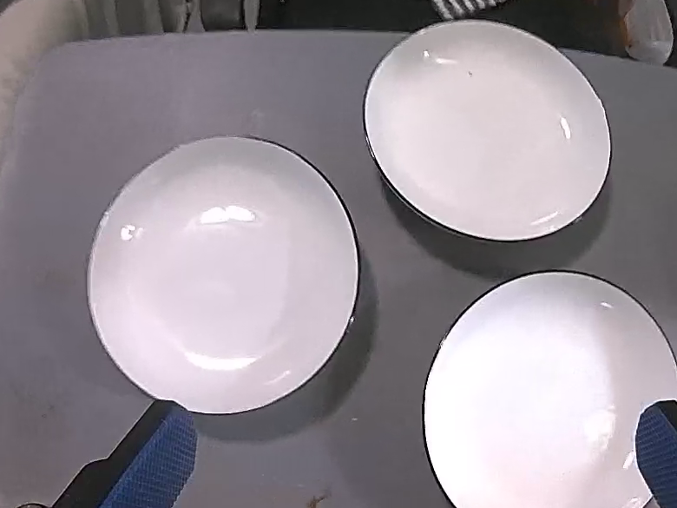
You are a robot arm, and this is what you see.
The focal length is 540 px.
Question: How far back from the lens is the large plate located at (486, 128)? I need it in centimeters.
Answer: 37.9 centimeters

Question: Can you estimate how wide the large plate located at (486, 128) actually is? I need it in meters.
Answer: 0.174 meters

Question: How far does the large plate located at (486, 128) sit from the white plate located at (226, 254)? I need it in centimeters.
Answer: 20.1 centimeters

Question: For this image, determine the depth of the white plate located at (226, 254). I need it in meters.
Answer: 0.334 meters

